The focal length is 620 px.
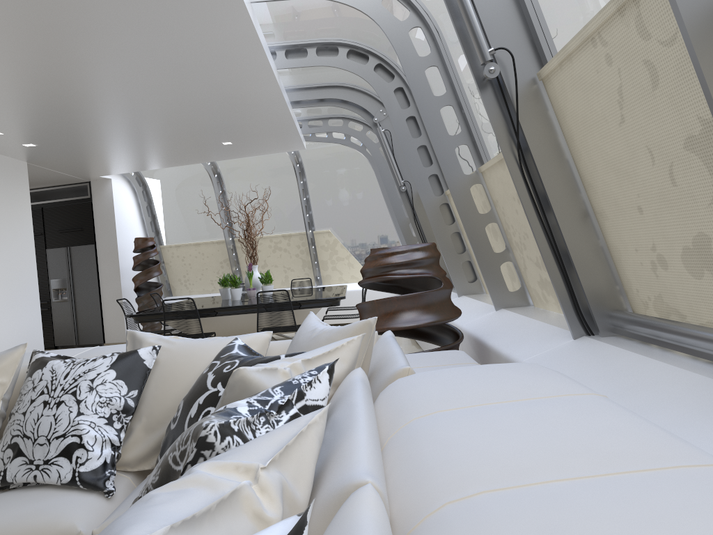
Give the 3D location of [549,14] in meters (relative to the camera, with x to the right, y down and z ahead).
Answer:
(0.80, -1.05, 2.57)

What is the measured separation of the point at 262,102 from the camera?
21.5 ft

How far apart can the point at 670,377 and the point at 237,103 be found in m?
5.46

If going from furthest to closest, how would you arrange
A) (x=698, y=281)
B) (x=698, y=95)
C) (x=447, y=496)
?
(x=698, y=281), (x=698, y=95), (x=447, y=496)

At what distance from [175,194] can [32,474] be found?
9.89m

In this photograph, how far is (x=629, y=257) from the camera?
8.36 ft

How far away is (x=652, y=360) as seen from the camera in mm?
2185

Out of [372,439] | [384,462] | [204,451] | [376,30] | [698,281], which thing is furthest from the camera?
[376,30]

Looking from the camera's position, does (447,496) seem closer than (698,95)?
Yes

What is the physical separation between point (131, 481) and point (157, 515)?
5.60 ft

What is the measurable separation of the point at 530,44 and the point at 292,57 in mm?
3650

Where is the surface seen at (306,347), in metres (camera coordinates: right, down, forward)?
(-0.18, 0.29, 2.20)

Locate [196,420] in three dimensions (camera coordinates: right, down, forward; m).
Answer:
(-0.50, 0.48, 1.94)

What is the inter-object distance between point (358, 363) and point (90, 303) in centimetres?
995

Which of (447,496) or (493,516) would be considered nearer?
(493,516)

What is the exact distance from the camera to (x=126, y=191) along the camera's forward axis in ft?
36.3

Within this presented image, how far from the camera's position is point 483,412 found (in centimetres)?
124

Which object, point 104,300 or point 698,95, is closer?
point 698,95

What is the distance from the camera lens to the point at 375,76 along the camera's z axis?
231 inches

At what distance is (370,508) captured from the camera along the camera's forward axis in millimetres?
800

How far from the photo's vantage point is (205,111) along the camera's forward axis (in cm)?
672

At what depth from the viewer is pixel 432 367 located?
2.68m

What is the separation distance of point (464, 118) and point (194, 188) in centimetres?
796
